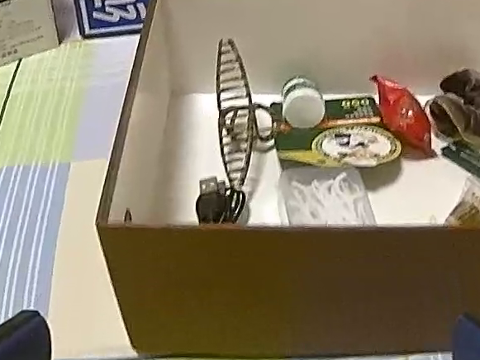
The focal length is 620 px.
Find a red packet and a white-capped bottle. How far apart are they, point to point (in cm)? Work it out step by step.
Red packet: pixel (402, 114), depth ≈ 44.8 cm
White-capped bottle: pixel (303, 101), depth ≈ 46.0 cm
Offset in the image plane ≈ 7.4 cm
Depth offset = 46.0 - 44.8 = 1.2 cm
Straight-line distance = sqrt(offset in the image plane^2 + depth offset^2) = sqrt(7.4^2 + 1.2^2) = 7.5 cm
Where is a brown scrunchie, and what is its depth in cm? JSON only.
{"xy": [468, 110], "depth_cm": 45.2}
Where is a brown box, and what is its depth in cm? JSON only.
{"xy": [398, 287], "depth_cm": 29.6}
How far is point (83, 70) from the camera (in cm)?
54.6
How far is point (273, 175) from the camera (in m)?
0.451
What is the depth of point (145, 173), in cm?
38.0
